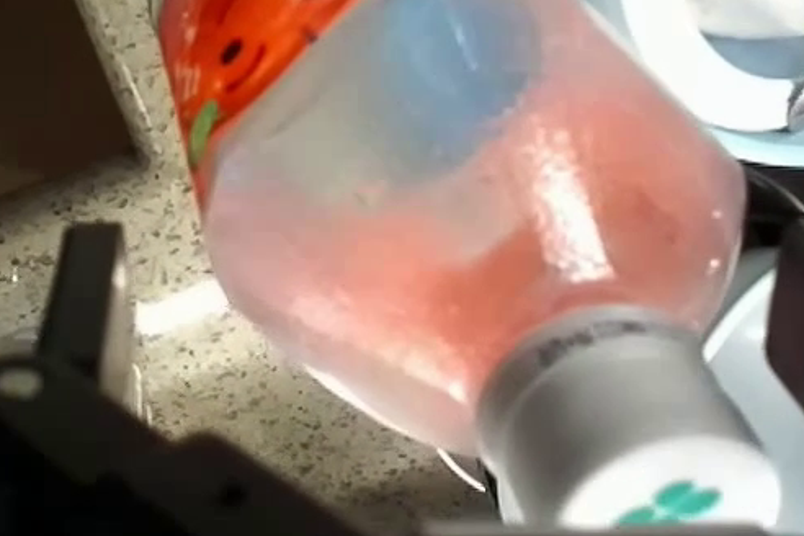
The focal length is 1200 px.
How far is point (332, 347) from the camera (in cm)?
18.8
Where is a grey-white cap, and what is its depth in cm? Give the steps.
Location: (618, 415)
Edge pixels: (479, 424), (745, 421)
Span in pixels = √((745 − 479)² + (424 − 421)²) = 266 px
Real span ≈ 3.3 cm
Distance from the camera = focal length × real span / span in pixels = 1200 × 3.3 / 266 = 14.9 cm
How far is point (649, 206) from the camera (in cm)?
17.2
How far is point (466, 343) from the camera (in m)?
0.171
